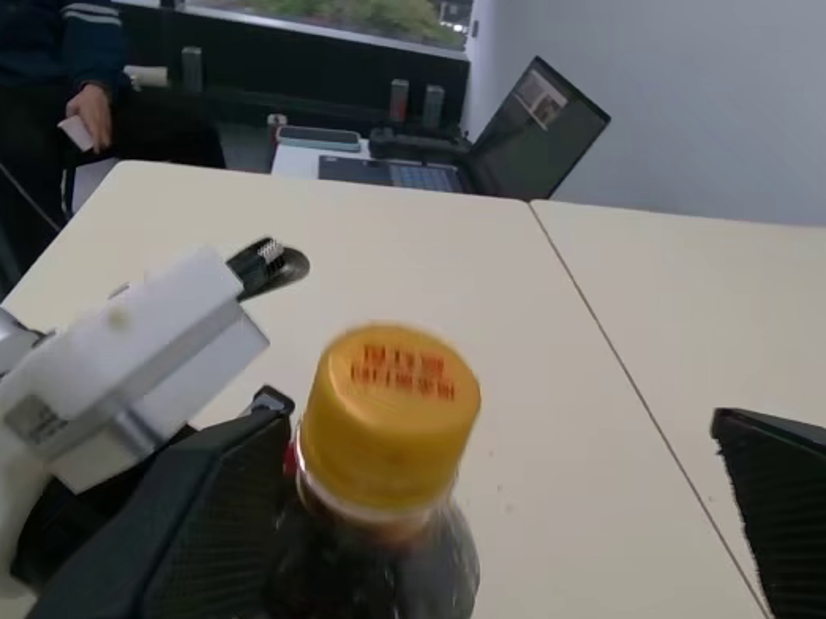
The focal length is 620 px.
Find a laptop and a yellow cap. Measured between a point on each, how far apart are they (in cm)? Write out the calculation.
Laptop: pixel (547, 123), depth ≈ 94.6 cm
Yellow cap: pixel (392, 405), depth ≈ 9.3 cm
Gap across the image ≈ 42.5 cm
Depth gap = 94.6 - 9.3 = 85.3 cm
Total distance = √(gap across the image² + depth gap²) = √(42.5² + 85.3²) = 95.3 cm
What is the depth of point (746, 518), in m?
0.094
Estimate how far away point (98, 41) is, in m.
1.042
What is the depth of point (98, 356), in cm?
10.4
